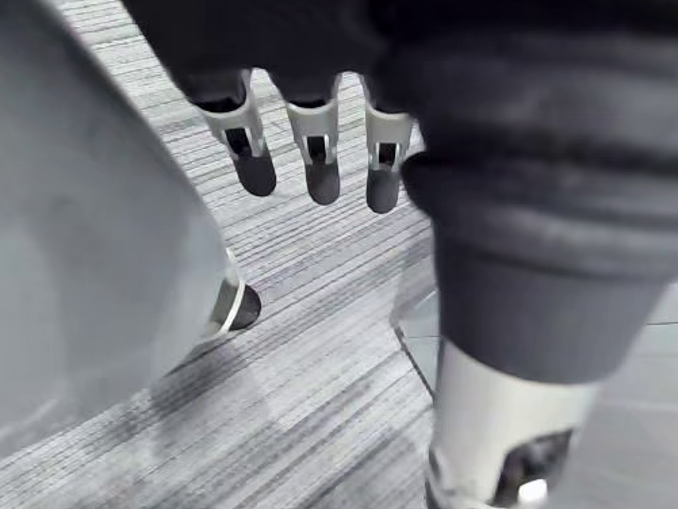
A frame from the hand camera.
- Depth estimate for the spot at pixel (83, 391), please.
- Close to 5.2 inches.
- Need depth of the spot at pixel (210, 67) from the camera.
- Its depth is about 2.7 inches.
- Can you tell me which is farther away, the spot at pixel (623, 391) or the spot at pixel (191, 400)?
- The spot at pixel (191, 400) is more distant.
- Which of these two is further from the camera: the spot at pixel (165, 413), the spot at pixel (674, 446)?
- That would be the spot at pixel (165, 413).
